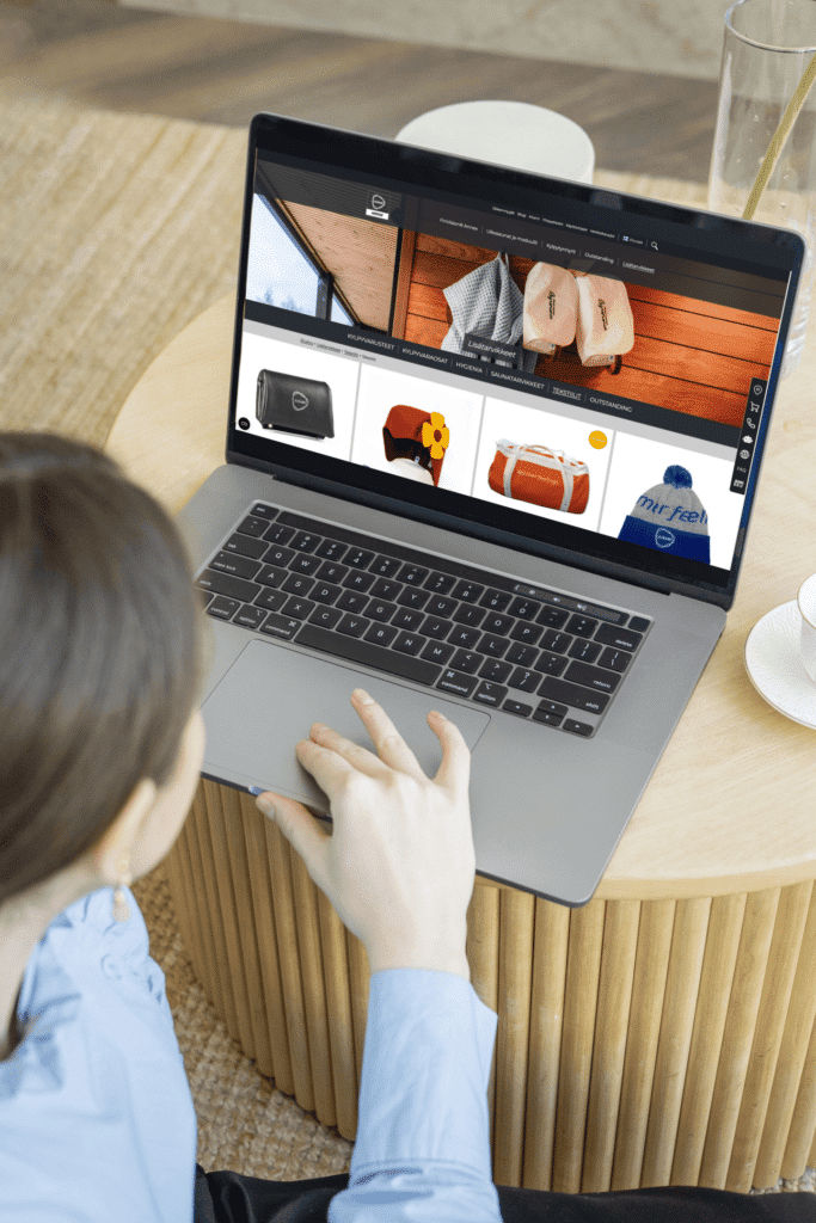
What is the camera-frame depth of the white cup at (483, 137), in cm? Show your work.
Opposite edges: (401, 128), (593, 171)
Actual size parallel to the image plane ≈ 20.8 cm
Apparent size = sqrt((593 - 401)^2 + (171 - 128)^2) = 197 px
Focal length ≈ 1220 px
Depth = focal length * actual size / apparent size = 1220 * 20.8 / 197 = 128.8 cm
